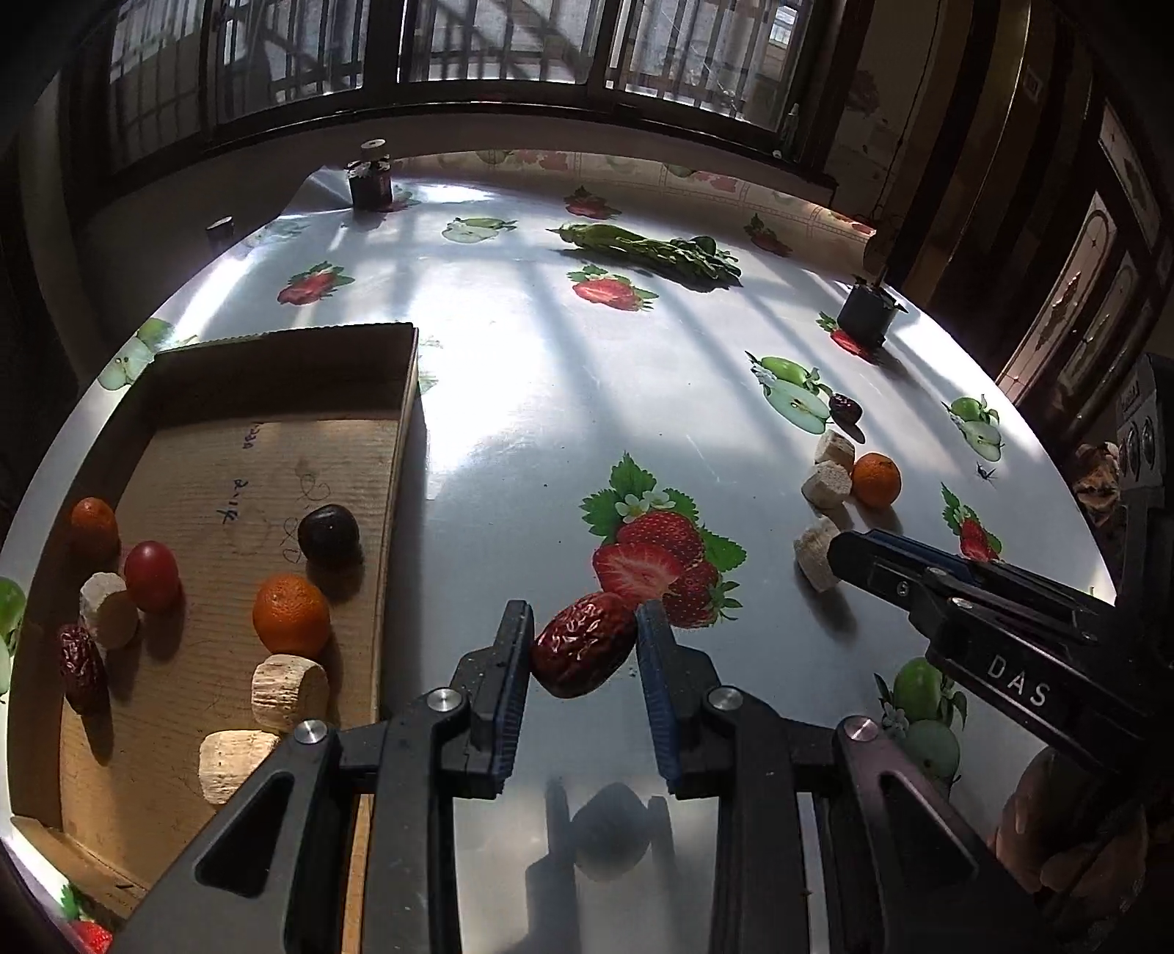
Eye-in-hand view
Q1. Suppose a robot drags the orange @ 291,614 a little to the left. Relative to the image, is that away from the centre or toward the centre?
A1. away from the centre

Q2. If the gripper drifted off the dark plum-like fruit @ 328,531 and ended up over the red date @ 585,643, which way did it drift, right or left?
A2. right

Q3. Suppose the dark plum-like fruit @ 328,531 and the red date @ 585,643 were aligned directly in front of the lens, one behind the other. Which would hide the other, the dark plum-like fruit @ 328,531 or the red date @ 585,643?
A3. the red date

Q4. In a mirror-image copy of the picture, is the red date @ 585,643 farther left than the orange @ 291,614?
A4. yes

